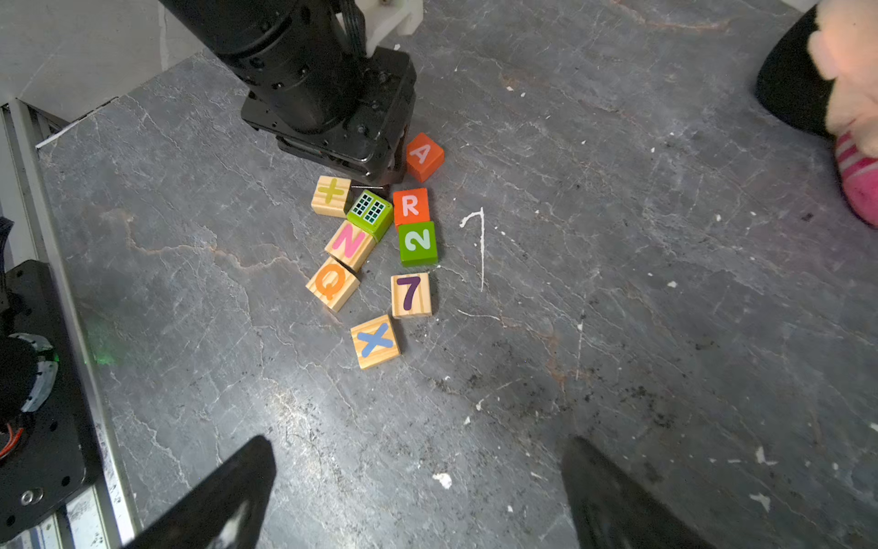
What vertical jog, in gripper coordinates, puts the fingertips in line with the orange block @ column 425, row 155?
You'd move 5.5 cm up.
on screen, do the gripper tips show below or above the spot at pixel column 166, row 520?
In the image, the gripper tips are above the spot at pixel column 166, row 520.
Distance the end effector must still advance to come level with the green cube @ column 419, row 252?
About 16.0 cm, forward only.
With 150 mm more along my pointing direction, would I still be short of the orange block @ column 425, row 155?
Yes.
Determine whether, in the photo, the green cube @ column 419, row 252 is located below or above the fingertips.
The green cube @ column 419, row 252 appears above the fingertips in the photo.
